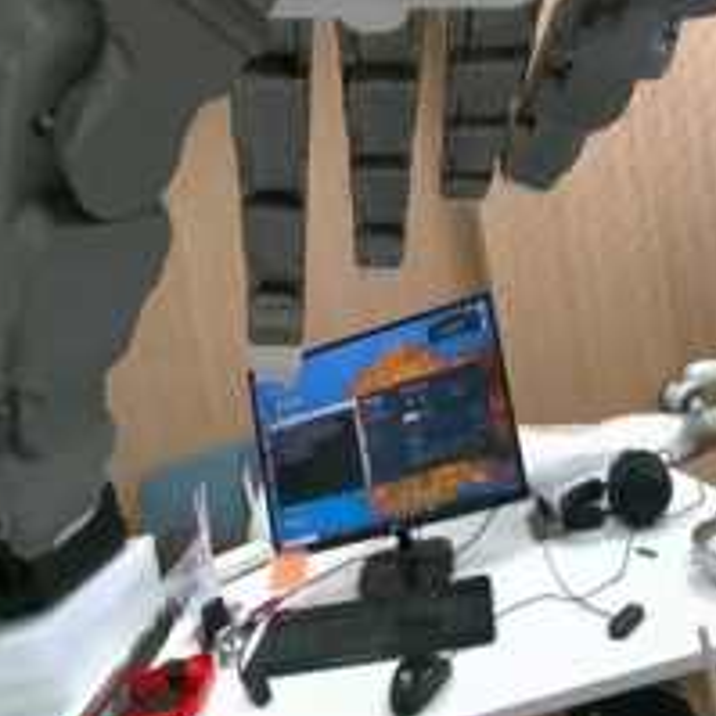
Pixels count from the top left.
Question: how far between pixel [617, 343] and pixel [512, 429]
Measure in millimetres. Tell me briefly.
Answer: 1842 millimetres

Question: whats closer to the camera pixel [512, 429] or pixel [235, 347]
Tell me briefly.
Answer: Pixel [512, 429] sits closer.

Question: Estimate the real-world distance between pixel [390, 469] and pixel [235, 347]. Measure in millimetres. Tell me briefly.
Answer: 1923 millimetres

Question: I need to know if pixel [145, 501] is closer than 1900 millimetres to the camera.
Answer: no

Question: Out of pixel [617, 343] and pixel [390, 469], which is closer in? Tell me briefly.
Answer: That would be pixel [390, 469].

Question: Give me the direct distance from pixel [685, 494] to pixel [145, 501]. Measure in millimetres. Tell me briefly.
Answer: roughly 2592 millimetres

Question: Give me the range from the camera to pixel [685, 494]. Measure in millimetres. Tell me briefly.
Answer: About 1024 millimetres.

